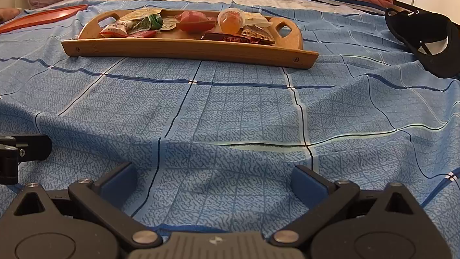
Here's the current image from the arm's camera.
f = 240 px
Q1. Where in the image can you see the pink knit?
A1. not in view

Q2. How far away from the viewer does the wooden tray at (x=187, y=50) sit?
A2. about 31.3 cm

